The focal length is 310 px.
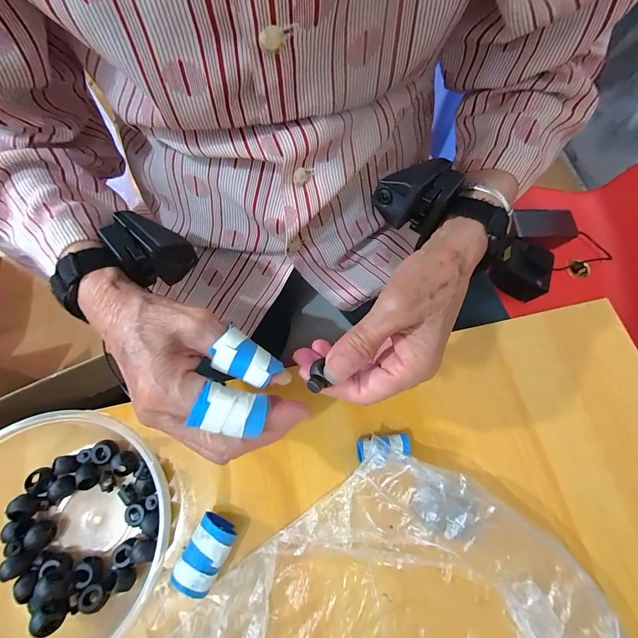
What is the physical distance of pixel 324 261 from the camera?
31.6 centimetres

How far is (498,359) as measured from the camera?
0.290m

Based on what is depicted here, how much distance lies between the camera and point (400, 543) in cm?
22.7

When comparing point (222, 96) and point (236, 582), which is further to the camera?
point (236, 582)

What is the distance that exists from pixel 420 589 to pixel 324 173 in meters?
0.319

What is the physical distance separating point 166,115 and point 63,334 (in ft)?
2.704

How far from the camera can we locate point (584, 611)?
220mm

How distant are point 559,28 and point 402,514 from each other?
1.139ft

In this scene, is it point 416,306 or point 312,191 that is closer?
point 416,306

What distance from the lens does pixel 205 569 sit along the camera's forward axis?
8.05 inches

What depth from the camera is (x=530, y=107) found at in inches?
9.01

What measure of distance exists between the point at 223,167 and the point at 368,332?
17.8 centimetres

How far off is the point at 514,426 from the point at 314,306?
0.258 m

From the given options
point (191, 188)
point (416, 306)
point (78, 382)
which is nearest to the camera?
point (416, 306)

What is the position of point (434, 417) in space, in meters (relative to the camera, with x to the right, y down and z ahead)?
(0.100, 0.086, 0.271)

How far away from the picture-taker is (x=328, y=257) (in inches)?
12.39

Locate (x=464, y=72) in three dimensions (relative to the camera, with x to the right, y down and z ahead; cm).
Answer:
(11.6, -19.8, 25.1)

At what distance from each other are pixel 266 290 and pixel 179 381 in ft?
0.610

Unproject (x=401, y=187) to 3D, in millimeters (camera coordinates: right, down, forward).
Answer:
(54, -85, 204)

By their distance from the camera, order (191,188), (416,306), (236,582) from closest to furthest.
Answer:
(416,306), (236,582), (191,188)

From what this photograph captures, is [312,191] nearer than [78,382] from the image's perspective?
Yes

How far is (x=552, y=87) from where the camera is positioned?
0.226 meters

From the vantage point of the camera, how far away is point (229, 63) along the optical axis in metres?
0.169
